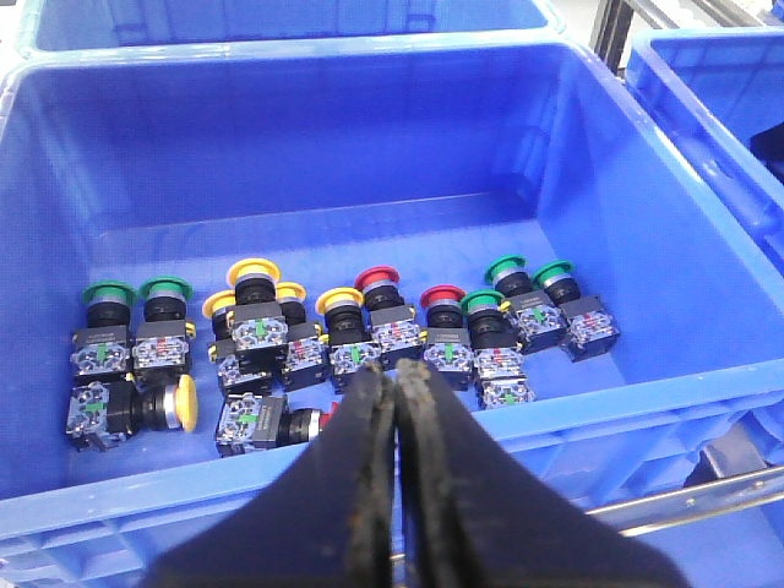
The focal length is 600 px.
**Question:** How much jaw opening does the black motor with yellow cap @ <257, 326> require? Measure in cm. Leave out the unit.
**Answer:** 3.9

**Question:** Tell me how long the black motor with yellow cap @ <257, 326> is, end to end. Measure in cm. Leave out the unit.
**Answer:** 8.4

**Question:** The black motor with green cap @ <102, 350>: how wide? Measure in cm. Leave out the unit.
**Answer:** 3.5

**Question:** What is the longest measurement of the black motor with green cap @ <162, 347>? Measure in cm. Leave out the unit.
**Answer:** 8.1

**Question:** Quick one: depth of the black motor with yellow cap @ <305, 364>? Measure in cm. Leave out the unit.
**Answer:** 42.7

